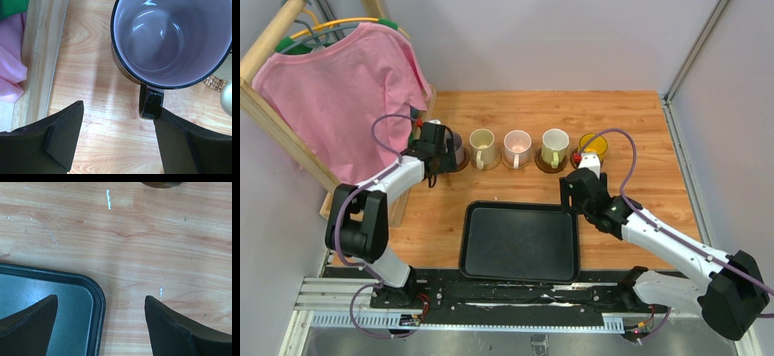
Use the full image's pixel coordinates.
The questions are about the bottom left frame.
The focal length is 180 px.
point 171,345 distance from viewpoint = 3.5 inches
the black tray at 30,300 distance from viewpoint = 9.2 inches
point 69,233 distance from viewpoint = 9.4 inches
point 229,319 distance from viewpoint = 10.3 inches
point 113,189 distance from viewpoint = 9.7 inches
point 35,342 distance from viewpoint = 4.0 inches
